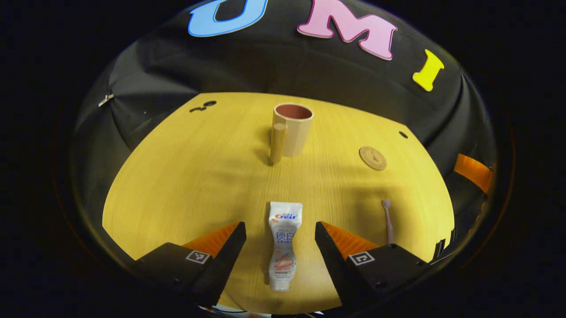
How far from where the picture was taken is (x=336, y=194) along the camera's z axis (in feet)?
0.775

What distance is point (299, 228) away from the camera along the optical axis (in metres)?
0.190

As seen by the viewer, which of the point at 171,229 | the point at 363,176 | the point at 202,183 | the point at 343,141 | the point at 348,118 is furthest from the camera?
the point at 348,118

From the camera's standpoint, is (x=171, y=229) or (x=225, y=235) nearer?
(x=225, y=235)

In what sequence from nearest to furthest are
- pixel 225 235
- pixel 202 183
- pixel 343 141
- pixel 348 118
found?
pixel 225 235 < pixel 202 183 < pixel 343 141 < pixel 348 118

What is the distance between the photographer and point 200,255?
0.062 metres

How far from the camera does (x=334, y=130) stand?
0.386m

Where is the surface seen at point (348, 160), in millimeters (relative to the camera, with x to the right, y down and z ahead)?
(152, -4, 303)

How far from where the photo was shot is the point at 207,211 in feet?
0.611

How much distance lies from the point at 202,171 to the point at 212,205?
83mm

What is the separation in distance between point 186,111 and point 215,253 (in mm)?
516

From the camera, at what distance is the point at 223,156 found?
272 mm

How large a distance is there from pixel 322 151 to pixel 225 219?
0.834ft

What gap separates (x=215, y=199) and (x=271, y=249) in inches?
4.82

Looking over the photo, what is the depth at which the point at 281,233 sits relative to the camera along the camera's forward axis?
165mm

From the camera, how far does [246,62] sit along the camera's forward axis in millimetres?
392

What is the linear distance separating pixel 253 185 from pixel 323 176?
0.436ft

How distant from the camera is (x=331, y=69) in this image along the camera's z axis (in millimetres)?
391

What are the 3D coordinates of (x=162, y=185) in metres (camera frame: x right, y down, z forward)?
(-0.233, 0.050, 0.199)

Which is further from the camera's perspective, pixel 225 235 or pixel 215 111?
pixel 215 111

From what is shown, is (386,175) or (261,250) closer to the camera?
(261,250)

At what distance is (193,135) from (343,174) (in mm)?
375

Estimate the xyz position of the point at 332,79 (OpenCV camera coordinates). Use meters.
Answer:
(0.192, -0.364, 0.431)
